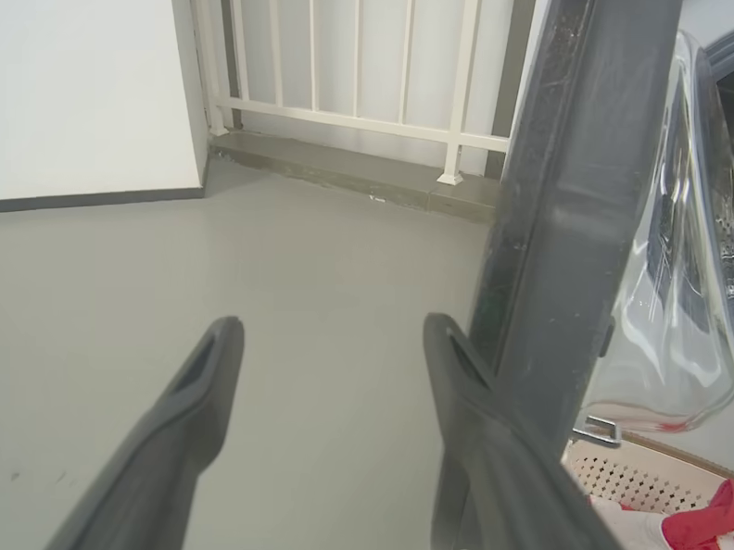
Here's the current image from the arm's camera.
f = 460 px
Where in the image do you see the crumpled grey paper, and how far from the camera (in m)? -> I don't see a crumpled grey paper.
depth check: the spot at [128, 4] beyond the spot at [241, 80]? -> No.
Any white barred railing in view? -> Yes.
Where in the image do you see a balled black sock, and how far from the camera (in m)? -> I can't tell, because I don't see any balled black sock.
